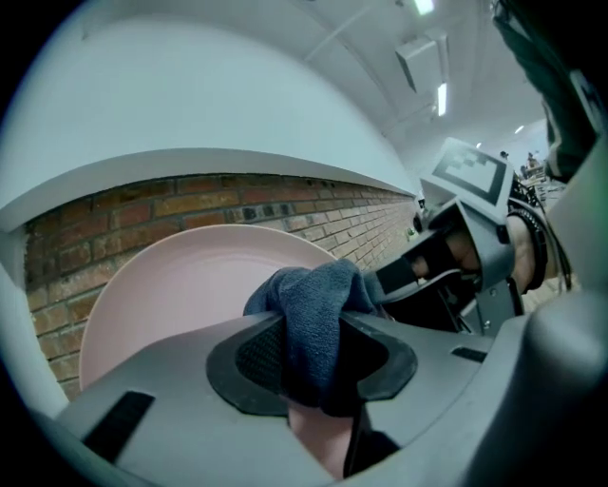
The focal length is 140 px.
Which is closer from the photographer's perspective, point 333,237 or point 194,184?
point 194,184

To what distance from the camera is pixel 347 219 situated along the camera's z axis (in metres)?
0.75

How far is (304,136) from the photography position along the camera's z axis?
17.16 inches

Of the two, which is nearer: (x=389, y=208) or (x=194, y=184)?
(x=194, y=184)

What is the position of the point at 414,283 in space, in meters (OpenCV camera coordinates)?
(0.076, 0.029, 0.084)

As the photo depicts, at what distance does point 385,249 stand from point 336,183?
0.61 meters

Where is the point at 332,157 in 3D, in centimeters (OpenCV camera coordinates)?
(10.4, -34.1, 52.3)

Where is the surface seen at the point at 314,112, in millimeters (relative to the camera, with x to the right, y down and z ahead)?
(43, -627, 554)

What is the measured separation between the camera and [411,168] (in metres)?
3.07

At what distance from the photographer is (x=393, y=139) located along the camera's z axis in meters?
2.71

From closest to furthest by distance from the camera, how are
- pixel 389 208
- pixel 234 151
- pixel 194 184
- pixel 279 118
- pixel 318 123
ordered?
1. pixel 234 151
2. pixel 194 184
3. pixel 279 118
4. pixel 318 123
5. pixel 389 208

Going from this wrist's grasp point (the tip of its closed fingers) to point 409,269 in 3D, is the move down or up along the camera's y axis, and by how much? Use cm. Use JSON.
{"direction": "up", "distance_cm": 3.4}

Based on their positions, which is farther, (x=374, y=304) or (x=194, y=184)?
(x=194, y=184)

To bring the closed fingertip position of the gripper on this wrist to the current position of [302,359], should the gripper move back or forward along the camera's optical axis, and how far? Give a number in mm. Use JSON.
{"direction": "back", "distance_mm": 26}

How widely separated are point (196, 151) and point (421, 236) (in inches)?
14.84

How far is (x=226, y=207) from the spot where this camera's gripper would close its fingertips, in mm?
382

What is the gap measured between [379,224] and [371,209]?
0.13 metres

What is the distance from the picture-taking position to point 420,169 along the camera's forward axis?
2982mm

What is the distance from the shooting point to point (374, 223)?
0.98 m

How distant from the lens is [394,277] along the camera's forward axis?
0.09 meters

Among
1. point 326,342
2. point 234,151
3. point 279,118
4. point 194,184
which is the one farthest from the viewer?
point 279,118

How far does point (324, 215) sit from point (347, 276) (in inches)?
21.94

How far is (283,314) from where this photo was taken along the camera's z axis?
9.4cm

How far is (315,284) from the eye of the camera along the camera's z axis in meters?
0.09

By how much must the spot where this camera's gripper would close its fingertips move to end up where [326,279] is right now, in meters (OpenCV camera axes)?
(0.006, -0.028, -0.014)

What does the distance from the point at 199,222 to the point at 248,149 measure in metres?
0.22

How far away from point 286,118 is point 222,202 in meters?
0.35
